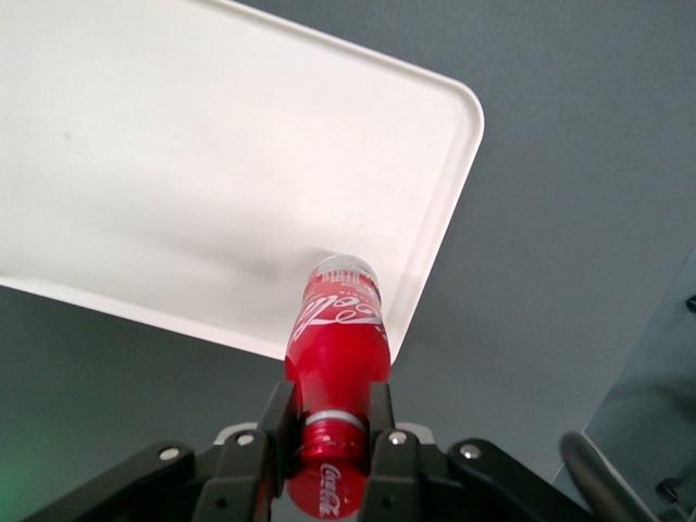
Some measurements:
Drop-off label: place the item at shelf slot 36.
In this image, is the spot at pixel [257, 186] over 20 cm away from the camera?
Yes

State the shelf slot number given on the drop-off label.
Slot 36

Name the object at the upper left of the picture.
A white tray

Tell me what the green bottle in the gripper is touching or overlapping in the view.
The bottle is red, not green; it overlaps the tray's edge.

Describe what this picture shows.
A black robotic gripper holds a red Coca-Cola bottle over the edge of a white tray on a grey surface.

